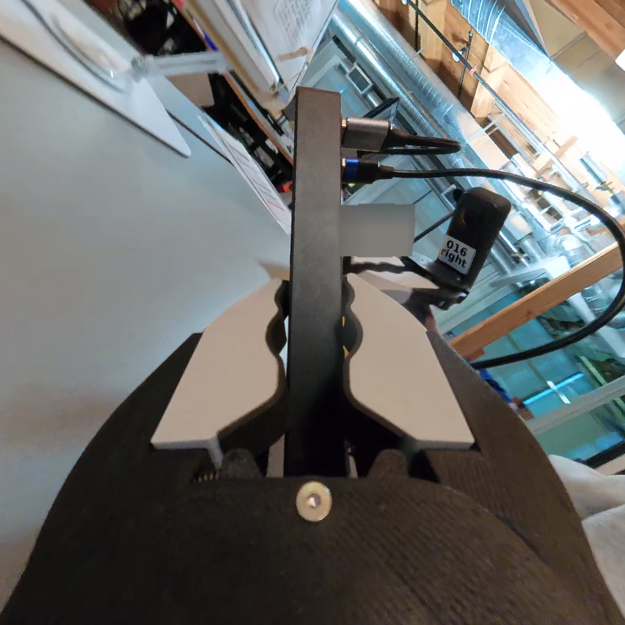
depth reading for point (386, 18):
4.464 m.
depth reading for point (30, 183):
0.160 m.
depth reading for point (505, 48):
2.261 m.
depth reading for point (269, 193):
0.707 m.
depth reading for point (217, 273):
0.273 m.
